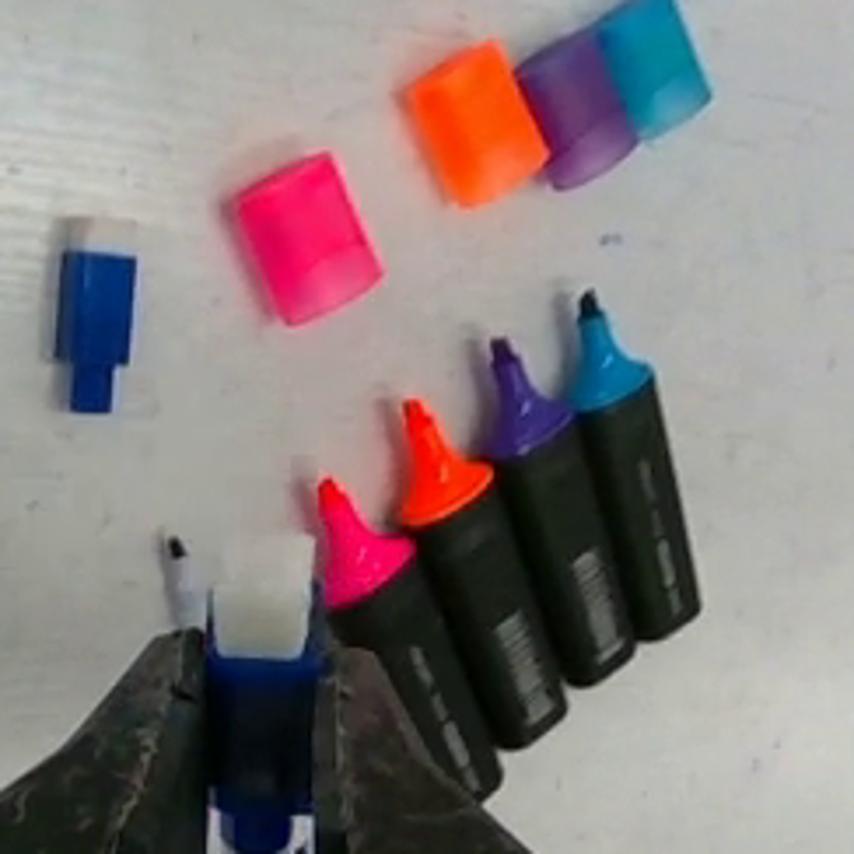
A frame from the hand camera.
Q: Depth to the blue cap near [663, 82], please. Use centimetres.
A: Approximately 34.0 cm.
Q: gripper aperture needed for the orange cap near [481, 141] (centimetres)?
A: About 2.6 cm, judging by the image.
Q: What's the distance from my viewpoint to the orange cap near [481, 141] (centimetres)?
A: It's roughly 31.7 cm from the lens.
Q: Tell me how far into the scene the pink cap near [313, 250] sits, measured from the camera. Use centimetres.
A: I'd say 29.9 cm.
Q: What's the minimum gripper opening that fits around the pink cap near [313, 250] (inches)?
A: Close to 1.0 in.
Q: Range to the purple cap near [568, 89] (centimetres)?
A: Somewhere near 32.7 cm.
